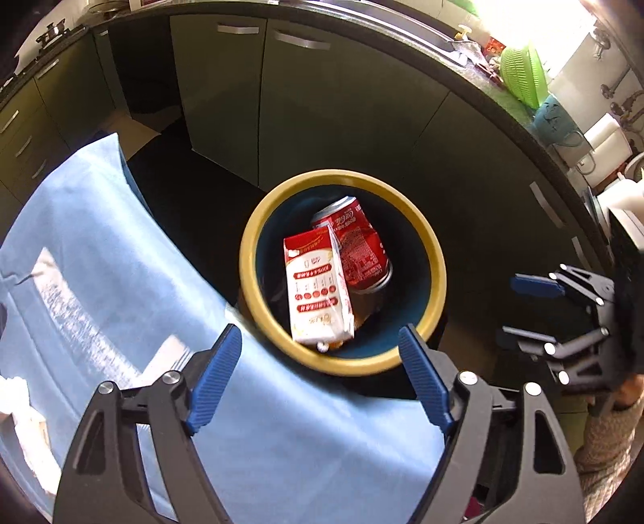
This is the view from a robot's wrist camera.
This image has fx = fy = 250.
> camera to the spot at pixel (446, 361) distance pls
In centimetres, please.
8.0 cm
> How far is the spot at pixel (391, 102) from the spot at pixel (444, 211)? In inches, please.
11.6 in
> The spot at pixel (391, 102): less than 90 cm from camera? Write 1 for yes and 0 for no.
1
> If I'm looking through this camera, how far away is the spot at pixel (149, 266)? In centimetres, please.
16.2 cm
